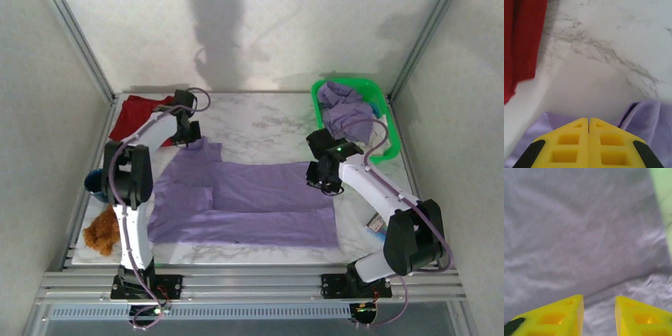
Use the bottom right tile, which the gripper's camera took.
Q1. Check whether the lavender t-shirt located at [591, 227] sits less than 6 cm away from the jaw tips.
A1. No

